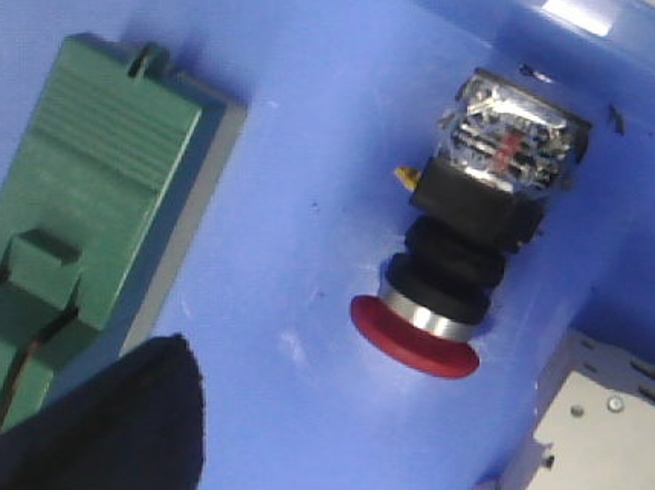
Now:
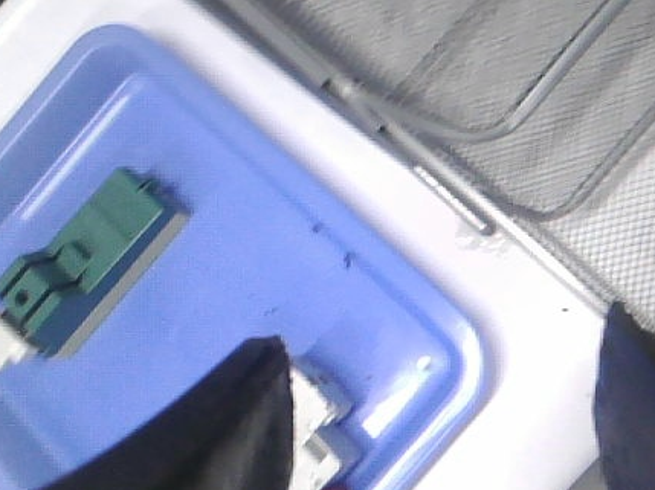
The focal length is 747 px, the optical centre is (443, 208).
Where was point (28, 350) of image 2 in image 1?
hidden
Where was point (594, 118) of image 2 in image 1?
out of view
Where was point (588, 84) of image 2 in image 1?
out of view
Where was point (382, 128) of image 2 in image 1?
out of view
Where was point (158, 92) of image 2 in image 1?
out of view
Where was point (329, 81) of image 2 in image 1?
out of view
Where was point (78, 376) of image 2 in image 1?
hidden
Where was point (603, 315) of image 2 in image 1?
out of view
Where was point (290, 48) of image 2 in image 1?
out of view
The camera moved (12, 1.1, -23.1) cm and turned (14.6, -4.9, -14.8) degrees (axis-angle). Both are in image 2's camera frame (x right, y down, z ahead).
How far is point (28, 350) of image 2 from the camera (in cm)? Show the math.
In image 1: hidden, so can't triangulate
Depth by eye ≈ 42.8 cm
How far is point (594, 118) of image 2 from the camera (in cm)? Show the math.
In image 1: out of view, so can't triangulate
Depth by eye ≈ 41.5 cm
